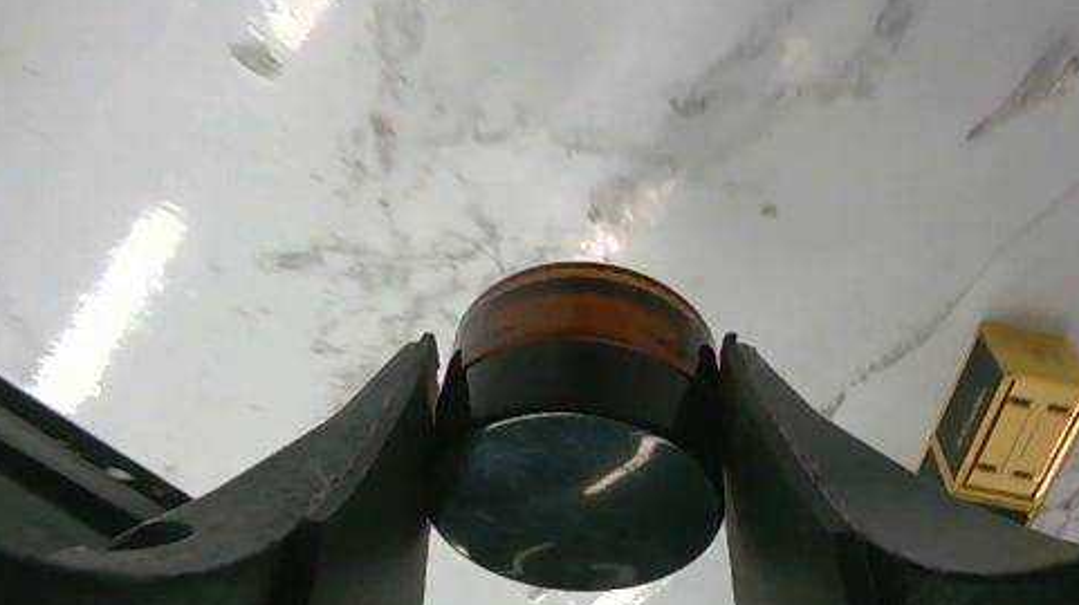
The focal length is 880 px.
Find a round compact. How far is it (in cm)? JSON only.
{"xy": [579, 435], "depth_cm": 11.7}
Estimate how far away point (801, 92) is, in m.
0.201
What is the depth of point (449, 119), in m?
0.212
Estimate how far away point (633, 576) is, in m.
0.134
